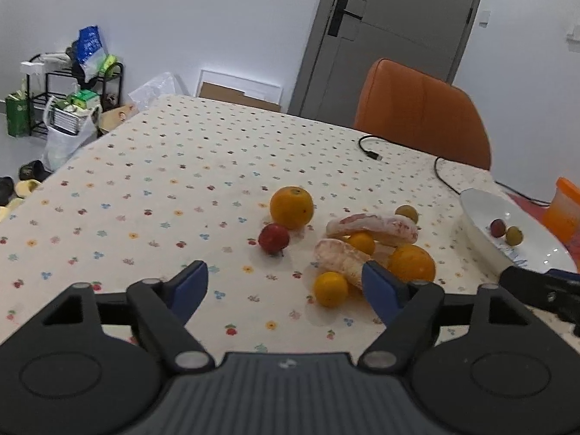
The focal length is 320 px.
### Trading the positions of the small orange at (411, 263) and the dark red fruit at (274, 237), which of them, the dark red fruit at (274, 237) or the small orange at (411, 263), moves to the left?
the small orange

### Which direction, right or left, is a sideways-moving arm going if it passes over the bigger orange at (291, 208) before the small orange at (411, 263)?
right

